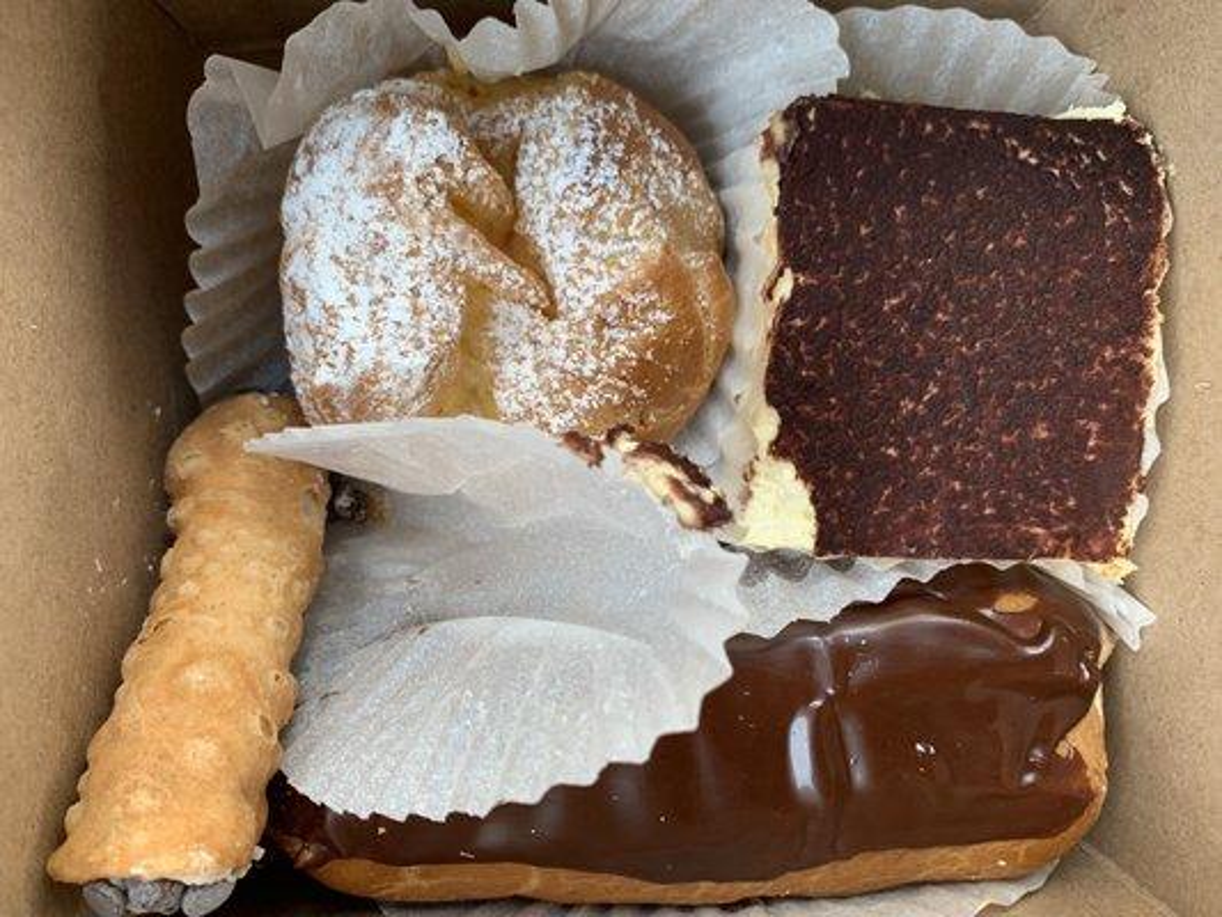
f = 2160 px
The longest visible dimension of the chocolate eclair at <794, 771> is 13.3 centimeters.
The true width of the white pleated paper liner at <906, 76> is 11.0 centimeters.
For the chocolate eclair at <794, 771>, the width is 4.3 centimeters.
